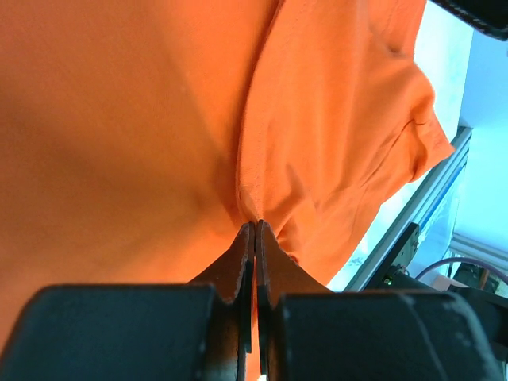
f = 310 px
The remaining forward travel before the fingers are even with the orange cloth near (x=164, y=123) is 0.02 m.
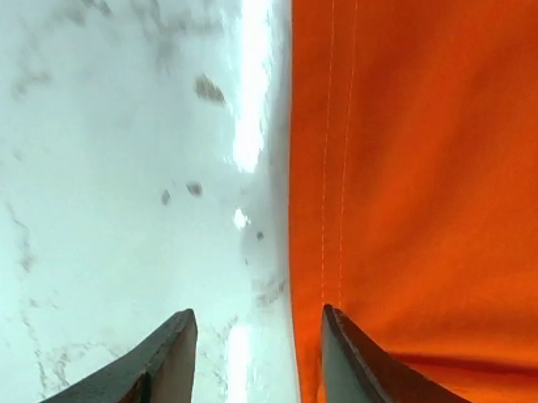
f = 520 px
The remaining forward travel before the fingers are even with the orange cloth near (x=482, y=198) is 0.03 m.
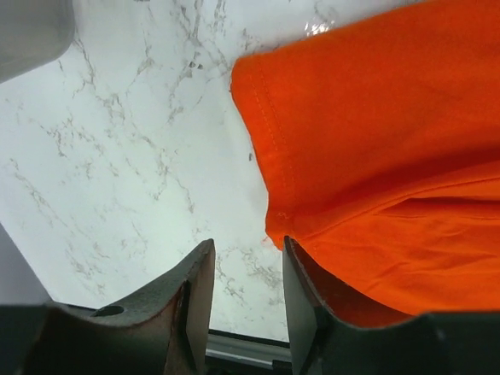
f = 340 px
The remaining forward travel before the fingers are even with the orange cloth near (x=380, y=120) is 0.06 m.
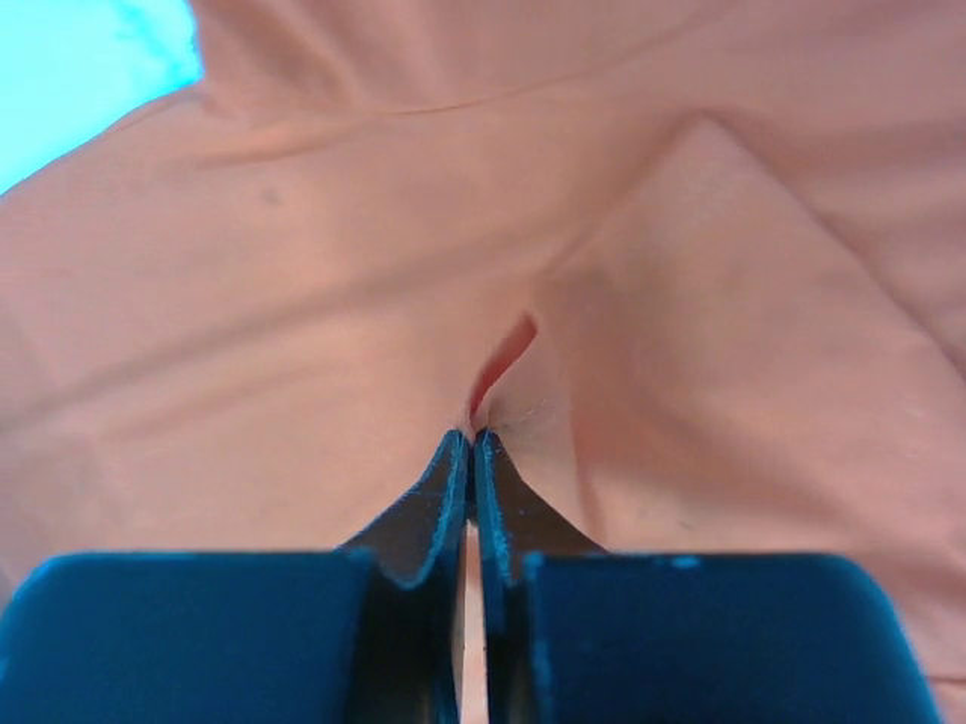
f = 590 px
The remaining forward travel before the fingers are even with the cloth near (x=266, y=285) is 0.08 m.
